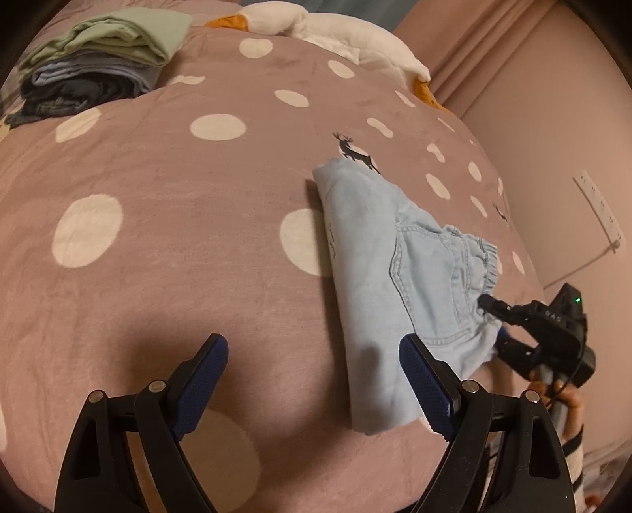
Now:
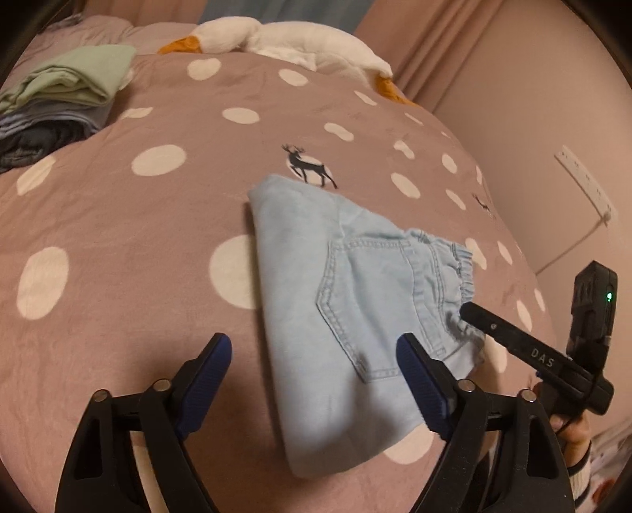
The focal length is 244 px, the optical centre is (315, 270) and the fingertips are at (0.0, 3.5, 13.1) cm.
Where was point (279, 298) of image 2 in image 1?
[356, 266]
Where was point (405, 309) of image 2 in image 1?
[446, 289]
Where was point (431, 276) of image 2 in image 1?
[461, 264]
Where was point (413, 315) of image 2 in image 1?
[450, 295]
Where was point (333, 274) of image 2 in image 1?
[401, 249]
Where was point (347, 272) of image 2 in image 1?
[406, 251]
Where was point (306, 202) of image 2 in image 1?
[376, 186]
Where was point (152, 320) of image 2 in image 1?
[221, 275]
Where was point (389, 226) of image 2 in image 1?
[431, 220]
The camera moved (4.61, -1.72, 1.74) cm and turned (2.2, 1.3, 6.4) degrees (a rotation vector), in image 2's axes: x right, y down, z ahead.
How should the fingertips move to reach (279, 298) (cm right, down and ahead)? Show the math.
In image 1: (356, 266)
Lens distortion: small
Without the rotation = (356, 266) rotated by (-2.2, -1.3, -6.4) degrees = (350, 271)
Shift in x = 350 - 279 = 71 px
Pixels from centre = 350 - 315 = 35 px
Depth = (focal length * move right - pixels from centre * move ahead) / shift = (244 * 4.61 - 35 * 1.74) / 71 = (1124.84 - 60.9) / 71 = 1063.94 / 71 = 15.0 cm
Right of the camera = (x - centre x) * depth / focal length = (279 - 315) * 15.0 / 244 = -2.2 cm
Down from the camera = (y - centre y) * depth / focal length = (298 - 270) * 15.0 / 244 = 1.7 cm
From the fingertips = (right, down, depth) - fingertips = (-2.2, 1.7, 15.0) - (0.0, 3.5, 13.1) = (-2.2, -1.8, 1.9) cm
Would closing now pinch that exact spot? no
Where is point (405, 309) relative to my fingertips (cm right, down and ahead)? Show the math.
In image 1: (446, 289)
Lens distortion: too large to triangulate
Depth by eye ~ 18.8 cm
Right of the camera ~ 7.3 cm
Down from the camera ~ 3.2 cm
From the fingertips = (right, down, depth) - fingertips = (7.3, 3.2, 18.8) - (0.0, 3.5, 13.1) = (7.3, -0.3, 5.7) cm
Would closing now pinch that exact spot? no
